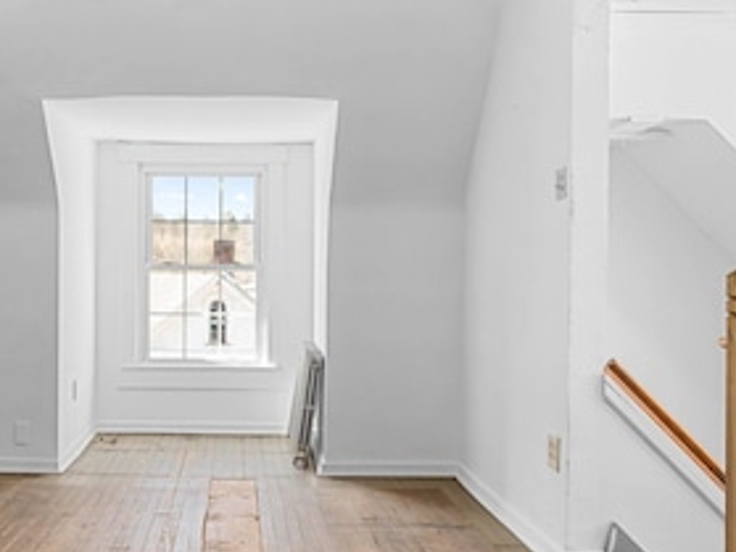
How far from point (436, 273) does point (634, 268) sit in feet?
3.42

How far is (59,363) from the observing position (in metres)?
5.44

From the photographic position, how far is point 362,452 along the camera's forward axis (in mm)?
5631

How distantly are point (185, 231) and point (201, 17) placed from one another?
8.59 ft

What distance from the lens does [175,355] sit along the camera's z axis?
717 cm

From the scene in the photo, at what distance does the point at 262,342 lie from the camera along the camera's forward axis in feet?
23.6

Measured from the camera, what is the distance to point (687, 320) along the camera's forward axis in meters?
5.34

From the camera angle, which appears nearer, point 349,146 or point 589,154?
point 589,154

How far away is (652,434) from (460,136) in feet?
6.69

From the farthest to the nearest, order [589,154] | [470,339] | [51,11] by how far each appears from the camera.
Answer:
[470,339], [51,11], [589,154]

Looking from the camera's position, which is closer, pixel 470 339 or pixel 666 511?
pixel 666 511

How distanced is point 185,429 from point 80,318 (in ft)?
4.06

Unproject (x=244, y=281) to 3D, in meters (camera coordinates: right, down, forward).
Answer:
(-0.90, 0.04, 7.23)

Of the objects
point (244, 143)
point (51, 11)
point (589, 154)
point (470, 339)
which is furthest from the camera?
point (244, 143)

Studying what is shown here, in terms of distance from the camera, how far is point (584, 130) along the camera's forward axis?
388cm

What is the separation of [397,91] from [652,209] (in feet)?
4.68

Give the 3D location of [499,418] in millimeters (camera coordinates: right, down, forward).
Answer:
(612, 678, 4854)

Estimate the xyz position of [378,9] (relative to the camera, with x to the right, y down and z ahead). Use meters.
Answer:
(0.04, -1.23, 4.79)

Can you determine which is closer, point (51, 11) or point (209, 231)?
point (51, 11)

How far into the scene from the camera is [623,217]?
17.4 feet

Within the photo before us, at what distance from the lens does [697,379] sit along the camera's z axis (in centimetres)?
534

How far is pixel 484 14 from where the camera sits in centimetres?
486

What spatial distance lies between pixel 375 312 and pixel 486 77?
1403 millimetres
